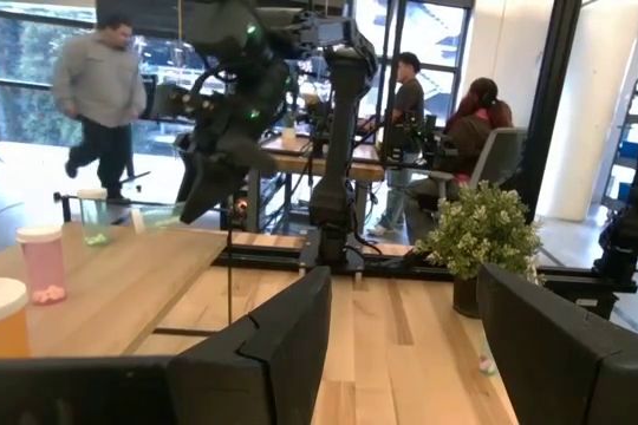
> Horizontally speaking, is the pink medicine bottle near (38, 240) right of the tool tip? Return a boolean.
False
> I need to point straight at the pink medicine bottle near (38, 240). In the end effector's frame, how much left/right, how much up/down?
265 millimeters to the left, then 61 millimeters down
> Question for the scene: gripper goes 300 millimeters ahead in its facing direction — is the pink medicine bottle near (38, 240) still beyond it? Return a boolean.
False
